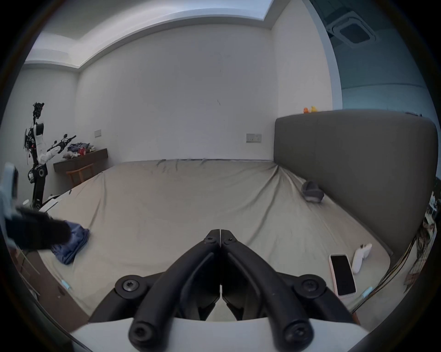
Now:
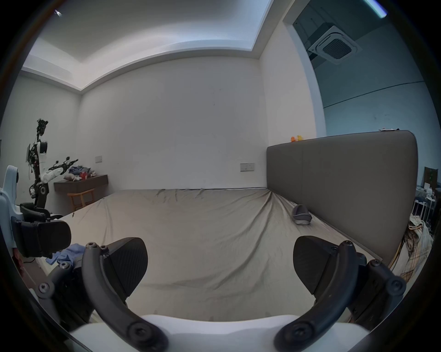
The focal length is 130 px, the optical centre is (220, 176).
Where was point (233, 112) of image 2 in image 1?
[241, 80]
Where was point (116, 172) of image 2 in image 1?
[116, 145]
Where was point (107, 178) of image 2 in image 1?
[107, 151]
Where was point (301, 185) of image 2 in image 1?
[312, 159]
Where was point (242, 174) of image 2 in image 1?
[248, 145]
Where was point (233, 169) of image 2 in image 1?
[239, 139]
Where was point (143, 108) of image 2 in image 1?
[144, 77]
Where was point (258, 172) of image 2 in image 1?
[265, 144]
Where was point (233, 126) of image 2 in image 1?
[241, 95]
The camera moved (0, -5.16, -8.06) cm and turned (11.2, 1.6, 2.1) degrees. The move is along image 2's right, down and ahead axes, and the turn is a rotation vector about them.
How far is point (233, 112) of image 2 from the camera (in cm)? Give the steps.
Match in image 1: (241, 80)
Lens distortion: too large to triangulate
Depth by eye ≈ 146.8 cm
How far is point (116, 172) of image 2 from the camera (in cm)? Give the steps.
Match in image 1: (116, 145)
Lens distortion: too large to triangulate
Depth by eye ≈ 149.1 cm
